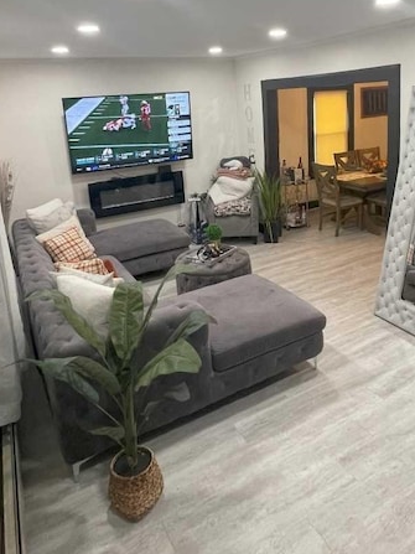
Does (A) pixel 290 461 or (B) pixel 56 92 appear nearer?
(A) pixel 290 461

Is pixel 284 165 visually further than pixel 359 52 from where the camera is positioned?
Yes

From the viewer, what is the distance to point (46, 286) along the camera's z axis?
2734mm

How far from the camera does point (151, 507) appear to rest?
2222 mm

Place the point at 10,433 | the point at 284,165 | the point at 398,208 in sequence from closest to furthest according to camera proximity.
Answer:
1. the point at 10,433
2. the point at 398,208
3. the point at 284,165

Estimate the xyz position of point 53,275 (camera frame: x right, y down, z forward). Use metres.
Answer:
(-0.97, -0.05, 2.86)

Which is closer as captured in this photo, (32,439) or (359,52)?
(32,439)

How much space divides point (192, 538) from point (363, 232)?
14.2 ft

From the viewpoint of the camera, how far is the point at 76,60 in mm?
4603

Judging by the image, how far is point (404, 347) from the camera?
10.4ft

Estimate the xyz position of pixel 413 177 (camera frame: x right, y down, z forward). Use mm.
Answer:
(1670, -821, 3228)

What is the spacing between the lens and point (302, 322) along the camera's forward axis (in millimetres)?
2800

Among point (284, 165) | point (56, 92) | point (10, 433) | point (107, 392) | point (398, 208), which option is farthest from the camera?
point (284, 165)

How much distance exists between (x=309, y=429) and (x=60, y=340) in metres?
1.44

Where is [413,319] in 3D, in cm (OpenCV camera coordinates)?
(159, 28, 328)

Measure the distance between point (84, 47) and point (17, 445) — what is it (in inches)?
129

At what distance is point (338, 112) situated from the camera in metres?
6.06

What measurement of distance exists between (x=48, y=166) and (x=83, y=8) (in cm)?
292

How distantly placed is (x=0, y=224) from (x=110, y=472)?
4.97 ft

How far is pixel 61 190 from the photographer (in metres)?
5.08

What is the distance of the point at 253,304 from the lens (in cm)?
301

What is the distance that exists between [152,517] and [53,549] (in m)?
0.42

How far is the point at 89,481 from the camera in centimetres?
245
